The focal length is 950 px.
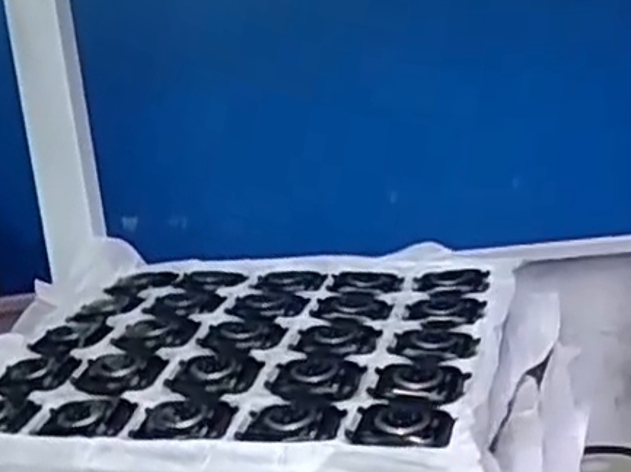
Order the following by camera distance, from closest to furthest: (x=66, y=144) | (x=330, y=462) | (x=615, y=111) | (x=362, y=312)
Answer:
(x=330, y=462), (x=362, y=312), (x=66, y=144), (x=615, y=111)

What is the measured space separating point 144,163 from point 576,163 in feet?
1.549

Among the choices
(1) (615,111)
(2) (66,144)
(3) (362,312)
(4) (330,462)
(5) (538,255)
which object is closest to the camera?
(4) (330,462)

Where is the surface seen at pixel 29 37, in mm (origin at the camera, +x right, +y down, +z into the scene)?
(-218, -152, 726)

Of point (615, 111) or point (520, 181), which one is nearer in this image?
point (615, 111)

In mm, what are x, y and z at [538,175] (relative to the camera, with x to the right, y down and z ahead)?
(238, -64, 1022)

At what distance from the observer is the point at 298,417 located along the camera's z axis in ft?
1.474

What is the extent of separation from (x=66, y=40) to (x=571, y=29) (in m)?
0.389

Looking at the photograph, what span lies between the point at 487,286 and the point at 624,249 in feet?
2.034

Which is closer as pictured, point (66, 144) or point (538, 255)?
point (66, 144)

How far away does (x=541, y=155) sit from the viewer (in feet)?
3.235

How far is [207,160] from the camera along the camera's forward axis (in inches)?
40.81

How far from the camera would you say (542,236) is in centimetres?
115.2

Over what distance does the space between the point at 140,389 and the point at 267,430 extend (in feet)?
0.300

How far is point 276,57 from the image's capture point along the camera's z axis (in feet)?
2.514

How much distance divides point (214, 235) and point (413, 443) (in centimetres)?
82.6

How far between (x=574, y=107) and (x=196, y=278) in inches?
17.10

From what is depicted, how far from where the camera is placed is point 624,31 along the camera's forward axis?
79.5cm

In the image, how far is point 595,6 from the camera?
0.731 m

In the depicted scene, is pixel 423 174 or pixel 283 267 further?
pixel 423 174

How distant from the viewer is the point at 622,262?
1154mm

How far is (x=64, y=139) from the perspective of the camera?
739 mm

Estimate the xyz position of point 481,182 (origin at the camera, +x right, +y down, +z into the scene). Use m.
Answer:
(0.179, -0.057, 1.033)
